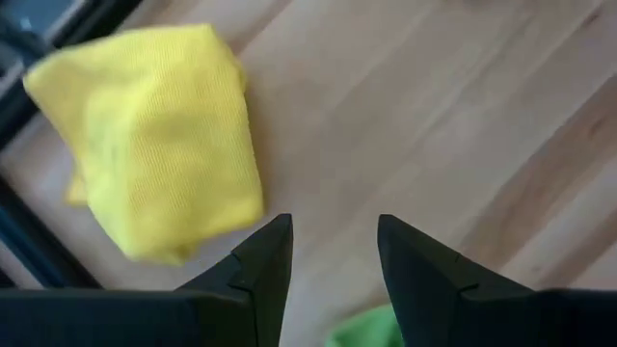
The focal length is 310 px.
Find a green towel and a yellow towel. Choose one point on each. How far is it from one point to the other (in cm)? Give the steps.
Green towel: at (369, 331), depth ≈ 22.7 cm
Yellow towel: at (136, 92), depth ≈ 21.9 cm
Gap in the image plane ≈ 24.0 cm
Depth gap = 22.7 − 21.9 = 0.8 cm
Distance = √(gap in the image plane² + depth gap²) = √(24.0² + 0.8²) = 24.0 cm
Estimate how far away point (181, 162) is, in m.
0.218
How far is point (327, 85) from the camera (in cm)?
25.1
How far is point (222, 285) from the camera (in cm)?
6.0
